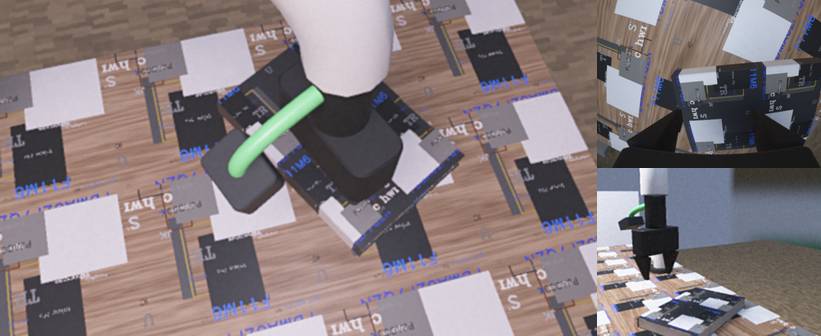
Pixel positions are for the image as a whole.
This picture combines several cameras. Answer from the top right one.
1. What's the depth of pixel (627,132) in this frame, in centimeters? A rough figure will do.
31 centimeters
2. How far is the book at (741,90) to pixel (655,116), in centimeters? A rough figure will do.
18 centimeters
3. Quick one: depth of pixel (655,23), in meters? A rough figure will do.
0.21 meters
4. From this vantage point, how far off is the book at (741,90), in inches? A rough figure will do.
9 inches
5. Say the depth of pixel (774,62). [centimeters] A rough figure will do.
21 centimeters
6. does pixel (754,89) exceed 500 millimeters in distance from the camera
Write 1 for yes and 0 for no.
0
